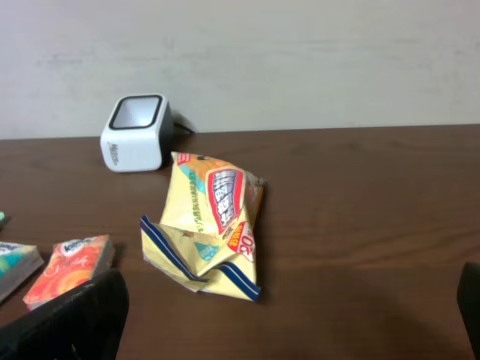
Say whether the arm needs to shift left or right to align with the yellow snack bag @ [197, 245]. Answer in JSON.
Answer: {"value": "left"}
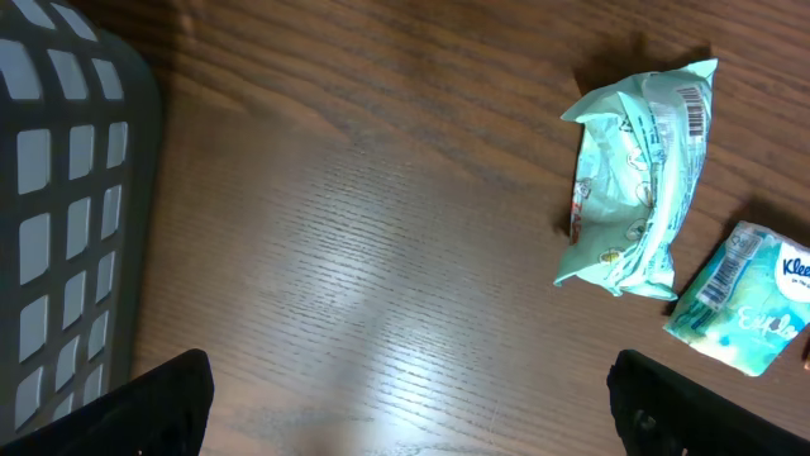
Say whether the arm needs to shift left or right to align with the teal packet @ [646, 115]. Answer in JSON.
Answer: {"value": "right"}
